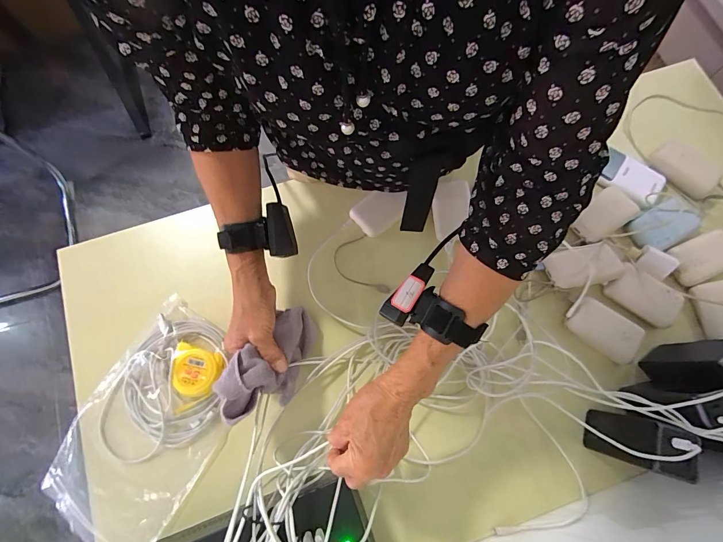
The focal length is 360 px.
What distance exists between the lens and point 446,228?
1.903 ft

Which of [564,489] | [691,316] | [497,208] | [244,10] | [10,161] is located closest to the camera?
[244,10]

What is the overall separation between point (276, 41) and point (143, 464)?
0.560 meters

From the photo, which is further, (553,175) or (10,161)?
(10,161)

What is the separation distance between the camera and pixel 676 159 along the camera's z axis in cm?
61.4

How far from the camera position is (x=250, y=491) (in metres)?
0.396

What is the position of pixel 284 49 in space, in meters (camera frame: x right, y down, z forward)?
(-0.051, -0.149, 0.238)

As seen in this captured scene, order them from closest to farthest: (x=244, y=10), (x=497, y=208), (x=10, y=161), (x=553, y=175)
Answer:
(x=244, y=10) → (x=553, y=175) → (x=497, y=208) → (x=10, y=161)

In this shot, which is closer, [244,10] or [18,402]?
[244,10]

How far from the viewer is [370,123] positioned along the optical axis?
1.012ft

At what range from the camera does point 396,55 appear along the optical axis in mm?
235

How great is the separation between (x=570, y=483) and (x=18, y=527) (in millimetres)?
1584

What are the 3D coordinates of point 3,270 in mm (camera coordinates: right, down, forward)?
(-1364, -1, 1353)

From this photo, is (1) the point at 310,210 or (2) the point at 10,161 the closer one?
(1) the point at 310,210

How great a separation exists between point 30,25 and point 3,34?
0.349 ft

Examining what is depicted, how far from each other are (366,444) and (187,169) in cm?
145.4

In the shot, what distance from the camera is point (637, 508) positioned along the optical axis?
431 mm

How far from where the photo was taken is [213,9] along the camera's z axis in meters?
0.221

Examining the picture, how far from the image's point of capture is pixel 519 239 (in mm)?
302

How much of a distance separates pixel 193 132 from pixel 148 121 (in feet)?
4.604

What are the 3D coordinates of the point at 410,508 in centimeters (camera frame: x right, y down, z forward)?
(6.8, 32.8, 49.0)

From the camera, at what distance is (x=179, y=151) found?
146.8 centimetres
